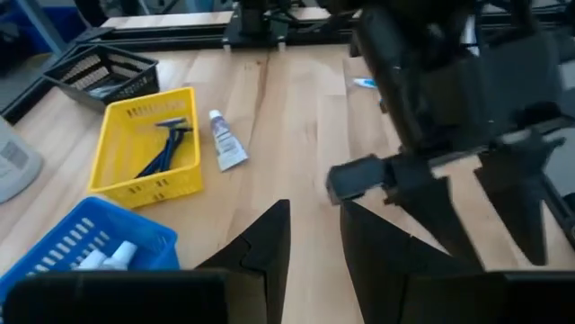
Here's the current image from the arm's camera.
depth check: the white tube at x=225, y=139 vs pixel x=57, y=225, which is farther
The white tube at x=225, y=139
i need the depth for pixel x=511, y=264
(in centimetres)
27.0 centimetres
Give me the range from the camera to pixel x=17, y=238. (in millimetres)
320 millimetres
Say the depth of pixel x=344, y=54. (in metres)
0.539 metres
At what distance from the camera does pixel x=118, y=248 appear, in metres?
0.282 metres
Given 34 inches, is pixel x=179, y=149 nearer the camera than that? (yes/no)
Yes
